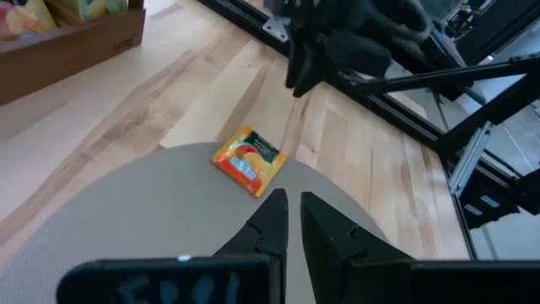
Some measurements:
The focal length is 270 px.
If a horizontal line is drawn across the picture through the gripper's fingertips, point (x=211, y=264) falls below it.
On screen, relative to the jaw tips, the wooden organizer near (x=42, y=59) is higher.
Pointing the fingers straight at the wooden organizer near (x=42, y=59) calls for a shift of 0.21 meters left and 0.05 meters up.
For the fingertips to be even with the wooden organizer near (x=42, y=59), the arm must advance 0.15 meters.
